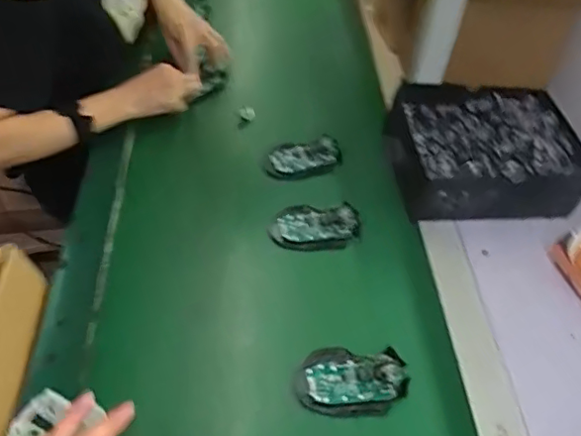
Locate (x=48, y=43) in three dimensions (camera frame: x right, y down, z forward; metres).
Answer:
(-0.373, -0.269, 0.867)

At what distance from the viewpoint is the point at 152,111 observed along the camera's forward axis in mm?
803

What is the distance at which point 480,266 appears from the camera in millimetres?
716

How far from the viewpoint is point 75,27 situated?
0.854 metres

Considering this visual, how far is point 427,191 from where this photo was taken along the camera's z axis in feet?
2.323

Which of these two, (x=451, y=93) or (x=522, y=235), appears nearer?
(x=522, y=235)

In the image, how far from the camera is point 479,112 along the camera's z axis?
0.809m

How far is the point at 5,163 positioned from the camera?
2.404ft

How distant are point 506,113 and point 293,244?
365 mm

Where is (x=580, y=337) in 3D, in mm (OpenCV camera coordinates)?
(343, 141, 663)

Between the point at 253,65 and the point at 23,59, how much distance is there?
78.5 centimetres

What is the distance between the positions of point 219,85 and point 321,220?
1.131 feet

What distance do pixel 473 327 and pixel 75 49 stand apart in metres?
0.724

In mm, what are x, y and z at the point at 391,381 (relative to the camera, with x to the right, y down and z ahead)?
(103, 166, 572)

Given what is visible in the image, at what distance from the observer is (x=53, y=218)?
1082 mm

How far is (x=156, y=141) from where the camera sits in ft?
2.755

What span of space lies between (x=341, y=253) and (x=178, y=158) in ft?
0.966

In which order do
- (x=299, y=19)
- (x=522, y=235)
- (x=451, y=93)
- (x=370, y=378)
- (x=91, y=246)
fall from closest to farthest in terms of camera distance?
(x=370, y=378), (x=91, y=246), (x=522, y=235), (x=451, y=93), (x=299, y=19)

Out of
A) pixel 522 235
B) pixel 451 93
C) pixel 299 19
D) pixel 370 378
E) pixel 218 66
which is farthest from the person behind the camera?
pixel 299 19

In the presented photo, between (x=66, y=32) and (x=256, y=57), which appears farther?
(x=256, y=57)

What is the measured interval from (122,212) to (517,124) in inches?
22.04

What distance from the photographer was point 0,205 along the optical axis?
106.4 centimetres

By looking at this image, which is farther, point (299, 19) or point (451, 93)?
point (299, 19)
